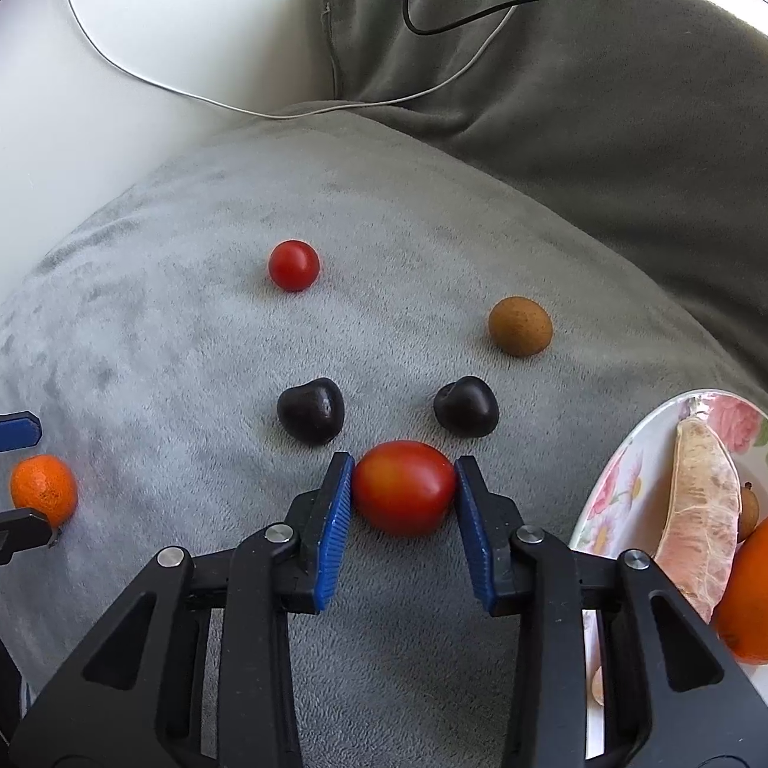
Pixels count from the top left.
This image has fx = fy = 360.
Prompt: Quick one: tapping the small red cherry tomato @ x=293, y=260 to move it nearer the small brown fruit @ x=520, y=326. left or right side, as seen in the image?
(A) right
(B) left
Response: B

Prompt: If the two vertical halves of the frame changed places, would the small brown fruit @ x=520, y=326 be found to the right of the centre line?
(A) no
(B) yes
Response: A

